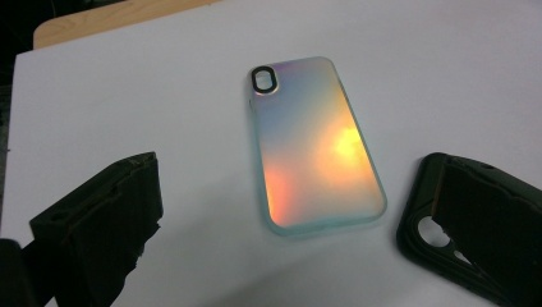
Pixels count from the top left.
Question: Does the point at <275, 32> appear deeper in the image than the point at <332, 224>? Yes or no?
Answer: yes

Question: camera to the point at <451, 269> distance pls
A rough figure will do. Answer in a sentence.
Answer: It's roughly 0.15 meters from the lens.

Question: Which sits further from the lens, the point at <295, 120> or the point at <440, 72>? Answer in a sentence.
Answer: It would be the point at <440, 72>.

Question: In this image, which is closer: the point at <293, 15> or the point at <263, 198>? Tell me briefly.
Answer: The point at <263, 198>, it seems.

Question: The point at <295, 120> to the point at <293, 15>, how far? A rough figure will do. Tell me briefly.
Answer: Roughly 0.15 meters.

